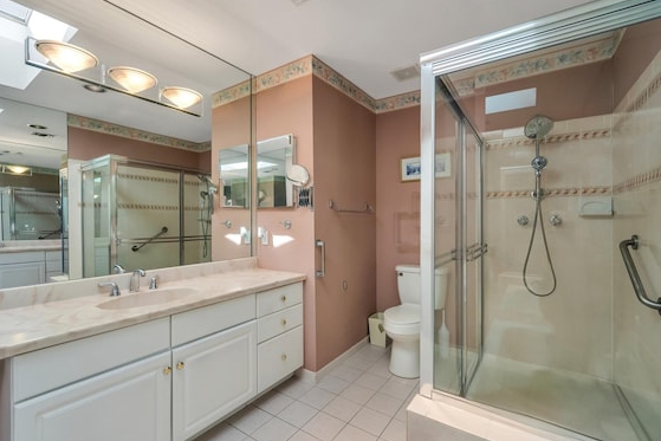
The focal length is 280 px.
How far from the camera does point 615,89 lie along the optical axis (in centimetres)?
183

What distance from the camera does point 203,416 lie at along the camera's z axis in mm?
1473

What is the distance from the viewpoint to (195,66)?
2057mm

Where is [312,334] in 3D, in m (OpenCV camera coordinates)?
(-0.13, 0.85, 2.15)

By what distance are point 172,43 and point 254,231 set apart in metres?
1.44

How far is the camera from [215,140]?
2.27 m

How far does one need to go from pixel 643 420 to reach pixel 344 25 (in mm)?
2627

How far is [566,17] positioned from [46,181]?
7.80ft

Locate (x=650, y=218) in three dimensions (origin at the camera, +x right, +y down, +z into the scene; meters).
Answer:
(1.55, -0.01, 1.39)

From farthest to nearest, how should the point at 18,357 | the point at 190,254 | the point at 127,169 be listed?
the point at 190,254
the point at 127,169
the point at 18,357

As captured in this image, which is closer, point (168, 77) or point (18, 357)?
point (18, 357)

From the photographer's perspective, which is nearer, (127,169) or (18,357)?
(18,357)

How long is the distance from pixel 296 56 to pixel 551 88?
187 cm

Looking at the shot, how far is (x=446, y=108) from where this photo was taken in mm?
1423

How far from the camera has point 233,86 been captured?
233 cm

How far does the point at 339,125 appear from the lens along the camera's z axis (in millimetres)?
2418

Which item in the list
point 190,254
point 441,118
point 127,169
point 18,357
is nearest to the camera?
point 18,357

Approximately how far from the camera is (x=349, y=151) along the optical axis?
2.54m

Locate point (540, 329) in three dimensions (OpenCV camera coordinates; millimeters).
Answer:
(1527, 788, 2083)

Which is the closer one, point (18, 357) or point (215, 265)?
point (18, 357)

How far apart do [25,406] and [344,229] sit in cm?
198

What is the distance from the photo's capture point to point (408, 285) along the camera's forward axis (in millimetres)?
2597

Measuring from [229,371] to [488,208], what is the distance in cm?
213
